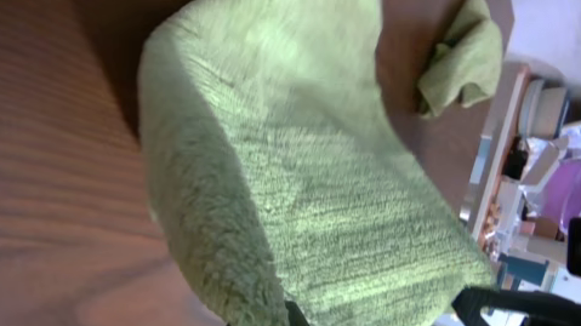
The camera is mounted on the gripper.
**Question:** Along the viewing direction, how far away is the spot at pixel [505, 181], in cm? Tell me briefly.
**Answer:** 124.3 centimetres from the camera.

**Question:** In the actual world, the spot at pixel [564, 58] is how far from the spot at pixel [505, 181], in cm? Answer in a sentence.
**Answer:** I'd say 37.0 centimetres.

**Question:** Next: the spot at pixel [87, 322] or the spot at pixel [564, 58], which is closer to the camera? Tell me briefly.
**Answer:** Should be the spot at pixel [87, 322].

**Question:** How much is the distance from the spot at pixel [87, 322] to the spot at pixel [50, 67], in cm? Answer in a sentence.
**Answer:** I'd say 13.6 centimetres.

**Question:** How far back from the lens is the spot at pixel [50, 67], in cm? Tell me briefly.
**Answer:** Looks like 16.5 centimetres.

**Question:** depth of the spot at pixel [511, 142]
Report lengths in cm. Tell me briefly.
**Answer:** About 122.6 centimetres.

